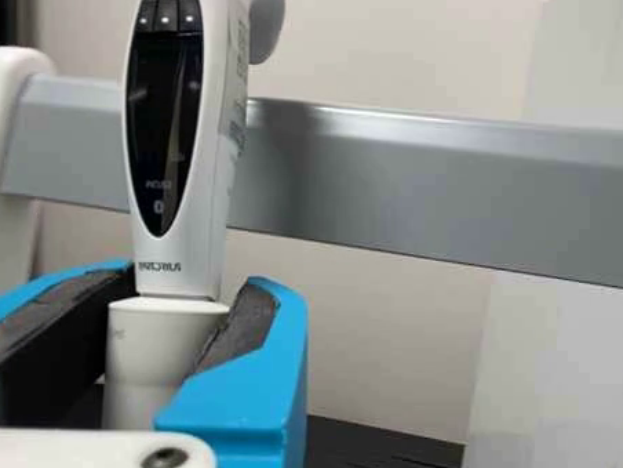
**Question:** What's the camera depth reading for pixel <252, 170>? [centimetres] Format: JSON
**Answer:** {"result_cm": 22.0}

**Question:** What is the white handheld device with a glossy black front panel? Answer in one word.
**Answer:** Pipette

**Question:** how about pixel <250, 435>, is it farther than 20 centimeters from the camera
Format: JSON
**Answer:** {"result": false}

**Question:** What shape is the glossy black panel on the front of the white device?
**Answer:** It is a long, narrow oval that tapers toward the bottom.

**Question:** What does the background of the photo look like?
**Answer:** There is a plain, pale beige wall with a wide grey bar running across in front of it.

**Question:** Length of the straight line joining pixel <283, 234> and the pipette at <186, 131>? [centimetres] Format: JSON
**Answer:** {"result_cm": 9.4}

